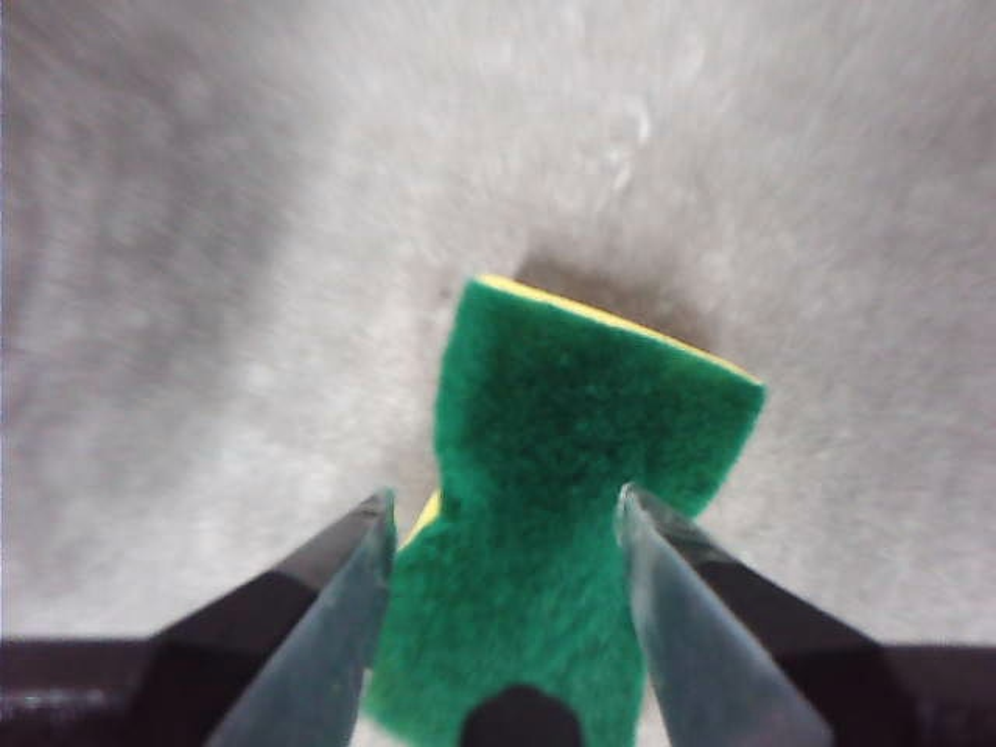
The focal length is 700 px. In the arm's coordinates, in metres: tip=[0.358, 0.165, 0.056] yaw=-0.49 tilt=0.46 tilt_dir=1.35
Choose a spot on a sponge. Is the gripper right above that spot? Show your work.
Sponge: pixel (565, 403)
Where the gripper would land: (517, 498)
Offset right in the image ~ 0.010 m
Offset up in the image ~ 0.020 m
Image right, in the arm's axes = (cos(yaw), sin(yaw)) = (cos(-0.49), sin(-0.49)) = (0.882, -0.471)
Image up, in the arm's axes = (-sin(yaw), cos(yaw)) = (0.471, 0.882)
Move = offset right * image right + offset up * image up = 0.010 * (0.882, -0.471) + 0.020 * (0.471, 0.882) = (0.018, 0.013) m
Target = tip + move = (0.358, 0.165) + (0.018, 0.013) = (0.376, 0.178) m
Length of the move = sqrt(0.018**2 + 0.013**2) = 0.022 m
Lined up (within 0.02 m)? 0.022 >= 0.02, so no
